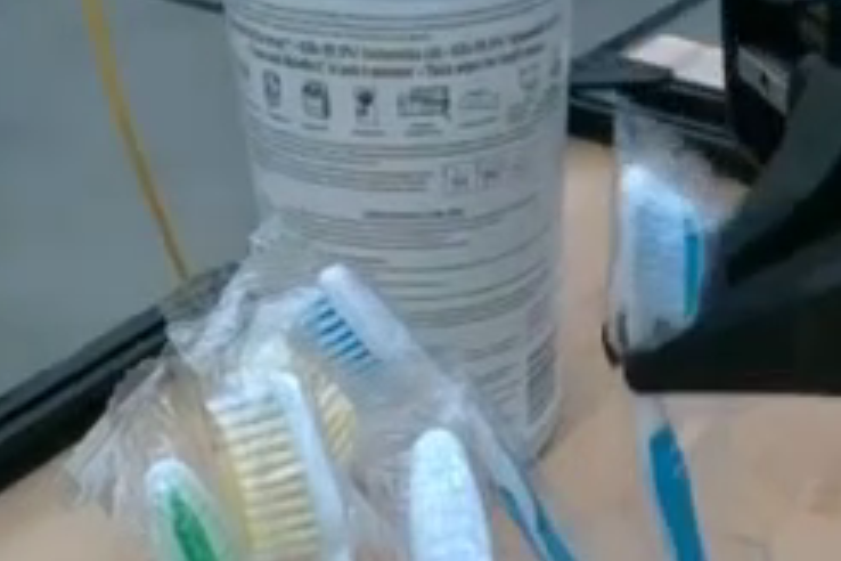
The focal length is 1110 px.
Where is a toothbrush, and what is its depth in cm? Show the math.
Location: (258, 408)
Endpoints: (254, 547), (346, 519)
Size in pixels = √((346 - 254)² + (547 - 519)²) = 96 px
Real size ≈ 1.5 cm
Depth = focal length × real size / size in pixels = 1110 × 1.5 / 96 = 17.3 cm
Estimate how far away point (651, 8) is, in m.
3.222
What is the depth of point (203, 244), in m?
2.212
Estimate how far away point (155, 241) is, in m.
2.215
